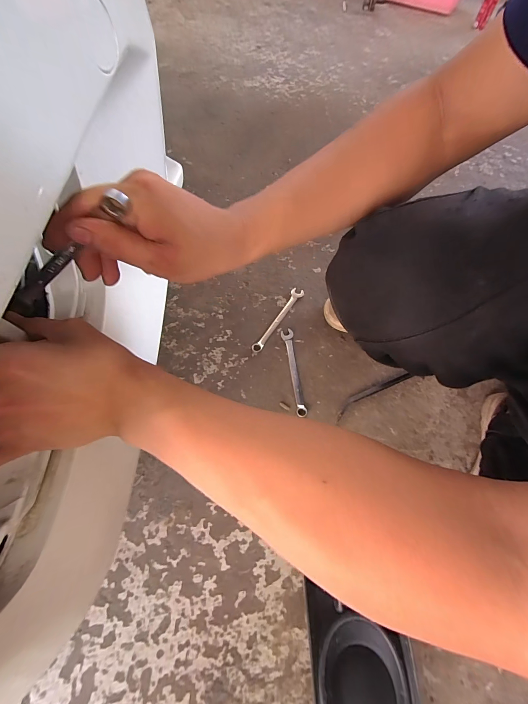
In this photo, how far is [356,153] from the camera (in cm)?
23.2

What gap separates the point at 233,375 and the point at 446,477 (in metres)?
0.424

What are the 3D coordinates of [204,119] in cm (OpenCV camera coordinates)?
(-20.4, -79.6, 91.8)

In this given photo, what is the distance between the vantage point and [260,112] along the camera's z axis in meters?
0.957

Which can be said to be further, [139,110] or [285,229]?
[139,110]

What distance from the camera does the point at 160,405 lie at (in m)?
0.198

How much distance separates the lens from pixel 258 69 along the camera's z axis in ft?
3.661

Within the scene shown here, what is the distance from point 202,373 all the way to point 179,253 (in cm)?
37.8

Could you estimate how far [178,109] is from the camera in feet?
3.008

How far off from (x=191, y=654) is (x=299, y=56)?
75.65 inches

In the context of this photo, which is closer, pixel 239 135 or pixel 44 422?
pixel 44 422

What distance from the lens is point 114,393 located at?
0.207 meters

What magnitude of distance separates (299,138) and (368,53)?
94.2cm

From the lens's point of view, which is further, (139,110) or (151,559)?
(151,559)

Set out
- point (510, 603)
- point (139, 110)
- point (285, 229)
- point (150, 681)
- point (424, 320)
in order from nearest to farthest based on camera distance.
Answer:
point (510, 603), point (424, 320), point (285, 229), point (139, 110), point (150, 681)

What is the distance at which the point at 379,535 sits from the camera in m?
0.142

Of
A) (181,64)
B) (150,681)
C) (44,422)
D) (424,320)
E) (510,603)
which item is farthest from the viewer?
(181,64)

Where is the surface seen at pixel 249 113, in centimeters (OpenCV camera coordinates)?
(-5.3, -85.8, 95.2)

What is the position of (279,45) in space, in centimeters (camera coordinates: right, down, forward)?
(7.5, -147.5, 123.4)

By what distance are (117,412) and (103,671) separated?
407 mm

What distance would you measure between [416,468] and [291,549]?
81 millimetres

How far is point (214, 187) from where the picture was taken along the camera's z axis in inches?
30.40

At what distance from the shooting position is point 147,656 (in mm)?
417
